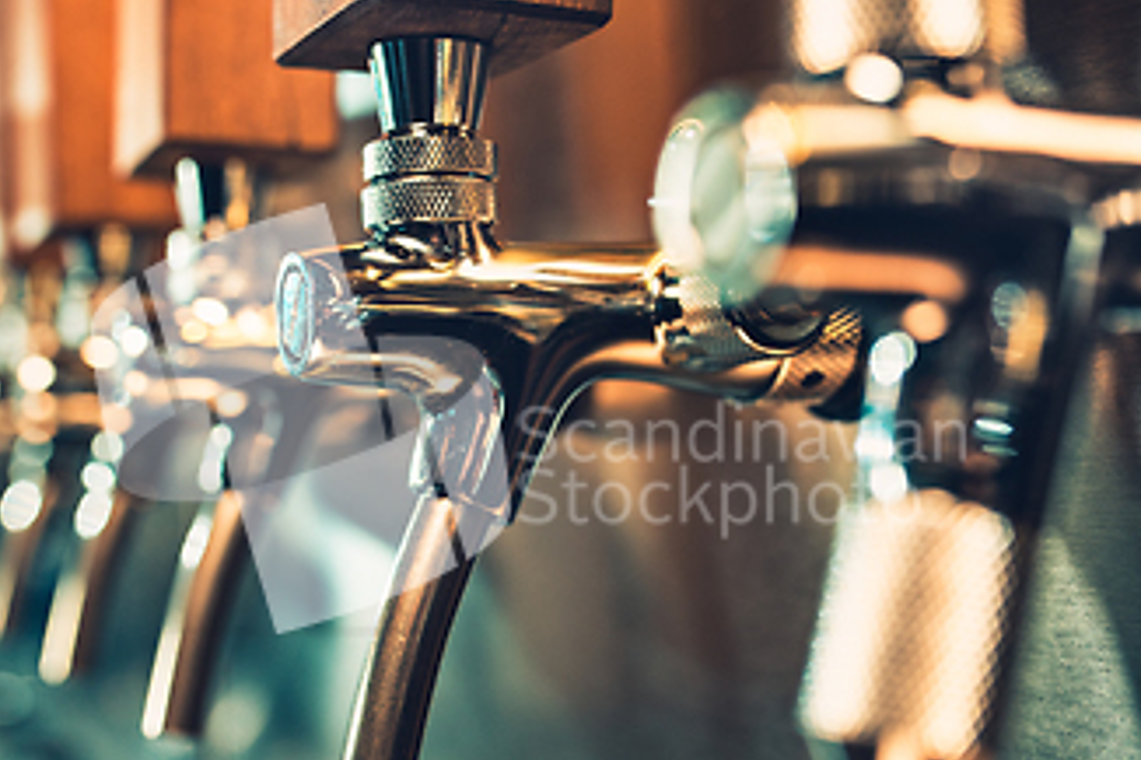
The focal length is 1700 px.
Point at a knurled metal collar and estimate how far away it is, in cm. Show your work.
Location: (428, 155)
Endpoints: (365, 155), (495, 155)
Span in pixels = 495 - 365 = 130 px
Physical span ~ 2.6 cm
Distance = focal length * physical span / span in pixels = 1700 * 2.6 / 130 = 34.0 cm
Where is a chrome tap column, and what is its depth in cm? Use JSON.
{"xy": [488, 369], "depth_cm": 33.3}
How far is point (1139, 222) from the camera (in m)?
0.240
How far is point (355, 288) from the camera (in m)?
0.326
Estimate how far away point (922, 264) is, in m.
0.229
